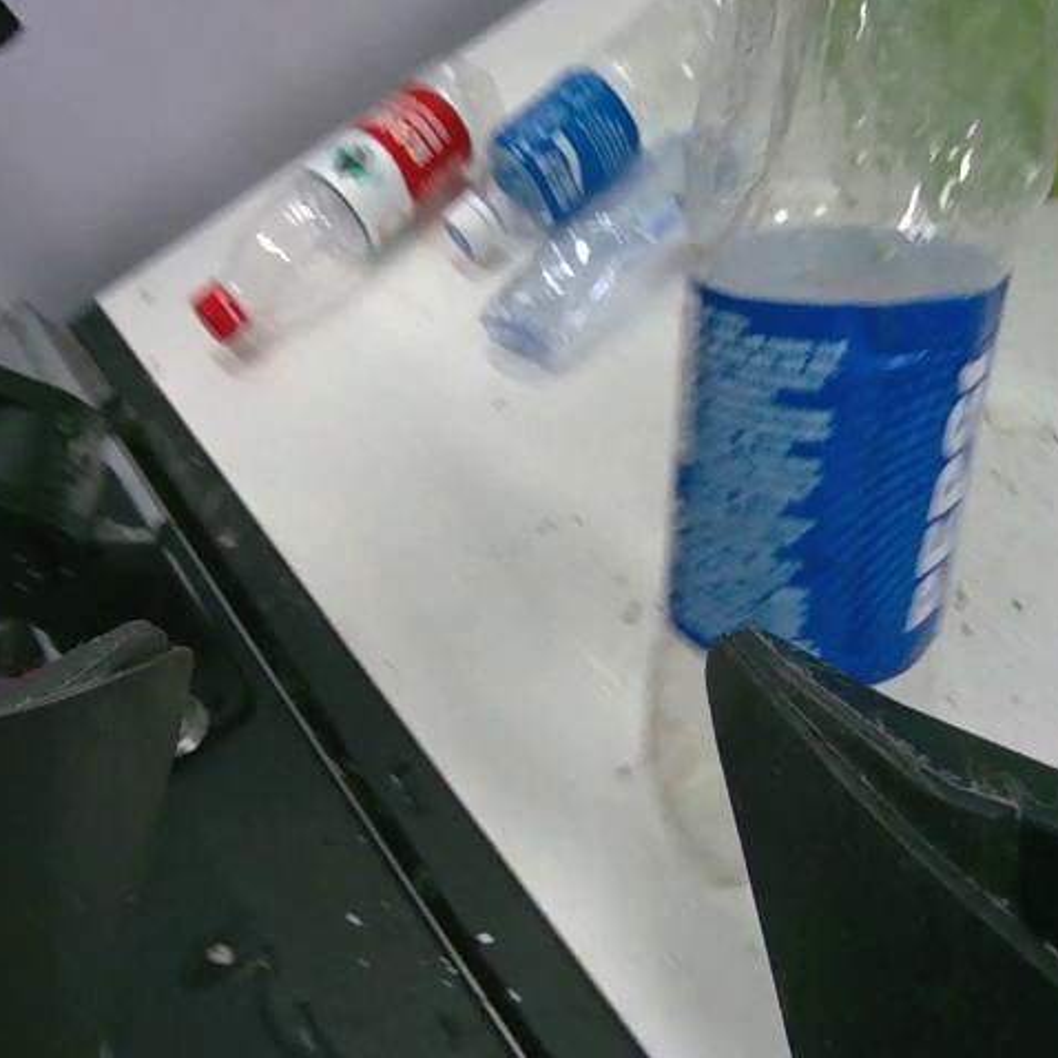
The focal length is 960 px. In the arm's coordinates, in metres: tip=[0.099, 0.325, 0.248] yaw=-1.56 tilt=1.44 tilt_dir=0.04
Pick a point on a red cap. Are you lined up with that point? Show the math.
Red cap: pixel (218, 310)
Where the gripper would land if lowered vertically: (631, 927)
Error right in the image ≈ -0.198 m
Error up in the image ≈ 0.334 m
Image right, in the arm's axes = (cos(yaw), sin(yaw)) = (cos(-1.56), sin(-1.56)) = (0.011, -1.000)
Image up, in the arm's axes = (-sin(yaw), cos(yaw)) = (1.000, 0.011)
Move = error right * image right + error up * image up = -0.198 * (0.011, -1.000) + 0.334 * (1.000, 0.011) = (0.332, 0.202) m
Goal = tip + move = (0.099, 0.325) + (0.332, 0.202) = (0.431, 0.527) m
Length of the move = sqrt(0.332^2 + 0.202^2) = 0.389 m
Lined up (within 0.02 m)? 0.389 >= 0.02, so no
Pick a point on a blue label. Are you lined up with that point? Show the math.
Blue label: pixel (569, 138)
Where the gripper would land if lowered vertically: (631, 927)
Error right in the image ≈ 0.011 m, after correcting for the viewing angle (in raw pixels, the point is left of the landing spot)
Error up in the image ≈ 0.398 m
Image right, in the arm's axes = (cos(yaw), sin(yaw)) = (cos(-1.56), sin(-1.56)) = (0.011, -1.000)
Image up, in the arm's axes = (-sin(yaw), cos(yaw)) = (1.000, 0.011)
Move = error right * image right + error up * image up = 0.011 * (0.011, -1.000) + 0.398 * (1.000, 0.011) = (0.398, -0.007) m
Goal = tip + move = (0.099, 0.325) + (0.398, -0.007) = (0.497, 0.318) m
Length of the move = sqrt(0.398^2 + (-0.007)^2) = 0.398 m
Lined up (within 0.02 m)? 0.398 >= 0.02, so no
